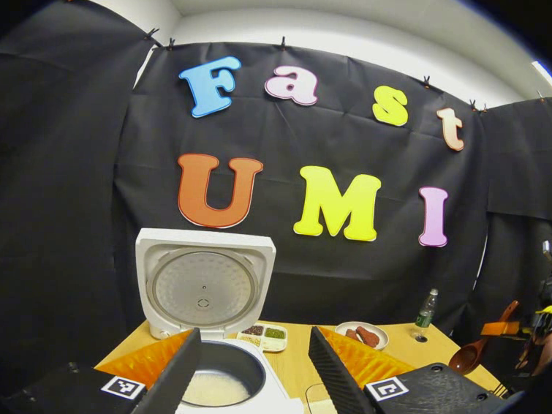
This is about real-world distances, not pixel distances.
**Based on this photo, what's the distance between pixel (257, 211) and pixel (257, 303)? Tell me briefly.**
Around 48.1cm.

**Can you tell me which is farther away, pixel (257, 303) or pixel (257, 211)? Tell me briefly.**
That's pixel (257, 211).

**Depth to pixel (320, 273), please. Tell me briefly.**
The camera is 83.3cm from pixel (320, 273).

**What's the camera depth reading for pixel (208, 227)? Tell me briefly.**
The depth is 81.9cm.

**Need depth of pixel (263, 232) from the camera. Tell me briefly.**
About 83.8cm from the camera.

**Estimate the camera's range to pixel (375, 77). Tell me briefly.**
Approximately 87.1cm.

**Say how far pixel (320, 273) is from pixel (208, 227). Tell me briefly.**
Somewhere around 46.0cm.

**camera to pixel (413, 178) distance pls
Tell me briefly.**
The camera is 86.2cm from pixel (413, 178).

